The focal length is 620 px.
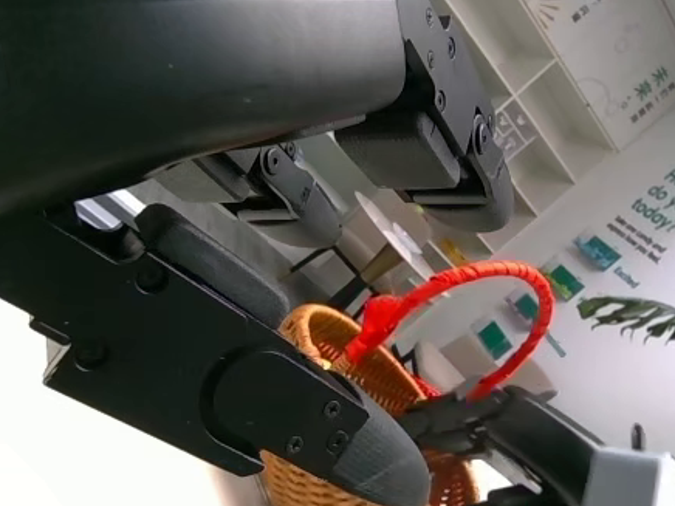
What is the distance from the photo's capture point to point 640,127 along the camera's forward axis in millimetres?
4014

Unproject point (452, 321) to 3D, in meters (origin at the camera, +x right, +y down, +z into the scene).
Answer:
(0.806, 0.475, 4.224)

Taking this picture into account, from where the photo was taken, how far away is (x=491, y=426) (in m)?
0.37

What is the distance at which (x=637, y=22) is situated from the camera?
3706mm

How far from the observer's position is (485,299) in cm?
413.5

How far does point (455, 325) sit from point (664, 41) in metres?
2.32

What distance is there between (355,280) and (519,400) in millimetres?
3153

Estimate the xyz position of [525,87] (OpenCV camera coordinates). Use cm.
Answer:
(124.7, -110.1, 397.6)

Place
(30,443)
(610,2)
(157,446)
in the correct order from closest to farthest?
(30,443) → (157,446) → (610,2)

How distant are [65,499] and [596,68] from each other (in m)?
4.17

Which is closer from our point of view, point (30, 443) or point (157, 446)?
point (30, 443)

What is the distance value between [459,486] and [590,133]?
13.856 ft

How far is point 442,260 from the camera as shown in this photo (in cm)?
431.4

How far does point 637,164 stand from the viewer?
384.7 centimetres

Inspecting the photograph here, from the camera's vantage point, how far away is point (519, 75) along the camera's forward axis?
4018 mm

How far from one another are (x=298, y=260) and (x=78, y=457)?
3821 millimetres

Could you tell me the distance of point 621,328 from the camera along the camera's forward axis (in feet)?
10.58

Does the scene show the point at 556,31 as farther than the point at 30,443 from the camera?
Yes

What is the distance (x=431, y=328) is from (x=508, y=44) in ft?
6.63

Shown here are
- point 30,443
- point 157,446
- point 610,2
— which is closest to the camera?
point 30,443

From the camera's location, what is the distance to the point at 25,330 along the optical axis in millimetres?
353

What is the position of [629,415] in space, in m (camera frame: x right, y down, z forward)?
(1.455, 0.814, 2.918)
